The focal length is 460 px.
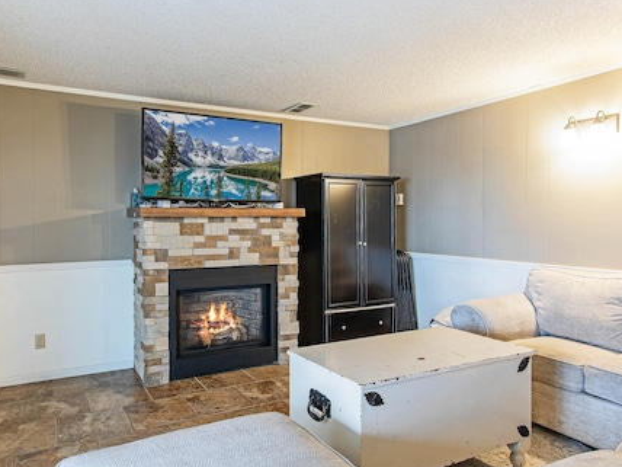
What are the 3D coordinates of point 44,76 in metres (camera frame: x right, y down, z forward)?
(-1.95, -1.15, 3.23)

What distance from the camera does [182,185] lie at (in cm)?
373

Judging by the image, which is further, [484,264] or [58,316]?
[484,264]

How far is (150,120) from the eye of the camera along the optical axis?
11.6 feet

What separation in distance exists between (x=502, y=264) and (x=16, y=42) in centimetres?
397

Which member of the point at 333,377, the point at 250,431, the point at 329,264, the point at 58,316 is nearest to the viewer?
the point at 250,431

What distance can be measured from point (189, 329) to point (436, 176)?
2846 millimetres

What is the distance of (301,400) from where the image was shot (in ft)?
7.00

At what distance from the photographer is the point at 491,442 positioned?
2152 millimetres

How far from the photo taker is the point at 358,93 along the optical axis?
13.0 feet

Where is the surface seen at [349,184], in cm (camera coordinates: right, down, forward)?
(35, -46, 440)

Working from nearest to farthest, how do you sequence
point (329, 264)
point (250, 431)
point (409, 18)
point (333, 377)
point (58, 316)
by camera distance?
1. point (250, 431)
2. point (333, 377)
3. point (409, 18)
4. point (58, 316)
5. point (329, 264)

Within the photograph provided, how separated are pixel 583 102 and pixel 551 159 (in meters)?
0.45

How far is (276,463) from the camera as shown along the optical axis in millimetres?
1289

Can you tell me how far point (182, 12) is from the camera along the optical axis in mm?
2377

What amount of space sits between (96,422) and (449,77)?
11.3 ft

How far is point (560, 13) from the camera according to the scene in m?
2.58

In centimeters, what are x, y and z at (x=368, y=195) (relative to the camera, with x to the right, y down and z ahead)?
(54, -36, 451)

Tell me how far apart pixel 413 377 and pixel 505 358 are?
0.56 metres

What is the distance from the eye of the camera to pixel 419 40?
2862 mm

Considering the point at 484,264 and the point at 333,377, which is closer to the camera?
the point at 333,377

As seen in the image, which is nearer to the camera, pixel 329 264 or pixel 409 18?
pixel 409 18

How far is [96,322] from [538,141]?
12.7 feet
